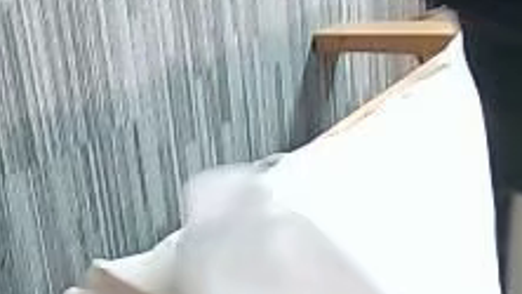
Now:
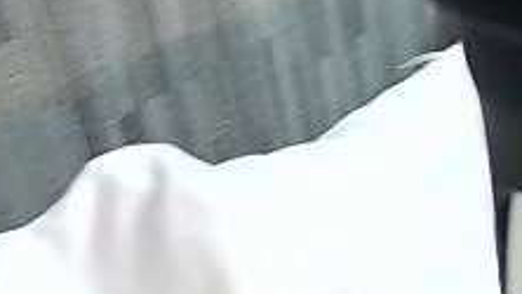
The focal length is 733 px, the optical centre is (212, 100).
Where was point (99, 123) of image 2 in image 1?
out of view
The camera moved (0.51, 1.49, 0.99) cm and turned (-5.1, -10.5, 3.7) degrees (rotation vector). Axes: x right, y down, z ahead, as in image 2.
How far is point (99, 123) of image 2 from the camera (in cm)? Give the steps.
Match in image 1: out of view, so can't triangulate
Depth by eye ~ 78.9 cm
